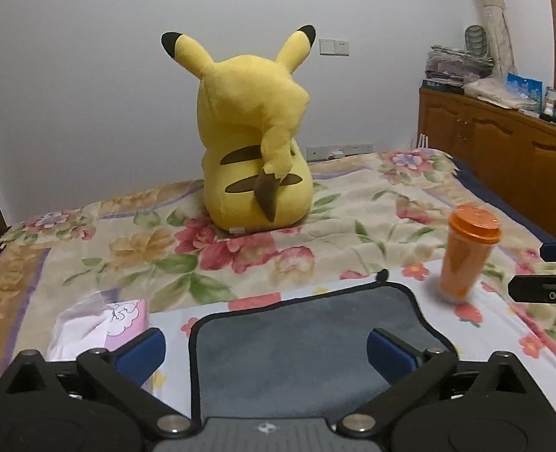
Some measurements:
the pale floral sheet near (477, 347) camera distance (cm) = 33.7
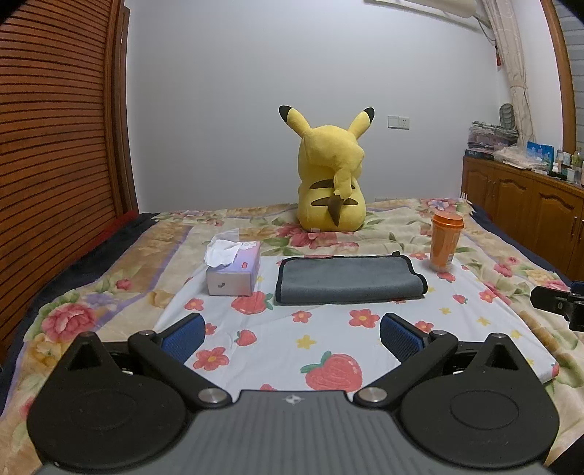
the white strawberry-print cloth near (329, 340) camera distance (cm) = 40.7
